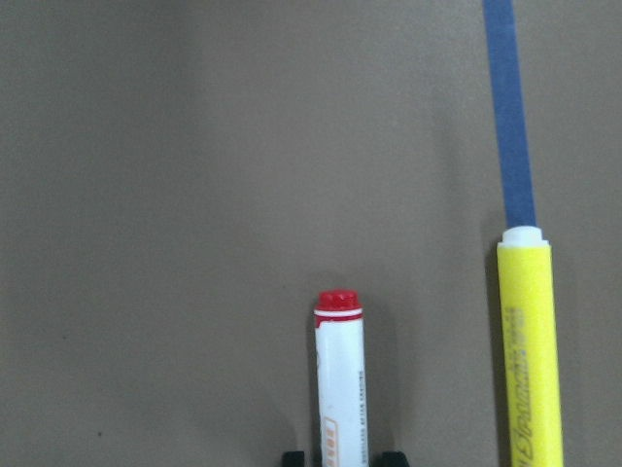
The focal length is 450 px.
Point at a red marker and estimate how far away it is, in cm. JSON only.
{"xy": [340, 388], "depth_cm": 14.0}
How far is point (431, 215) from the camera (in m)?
0.153
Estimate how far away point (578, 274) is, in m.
0.151
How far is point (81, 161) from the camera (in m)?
0.158
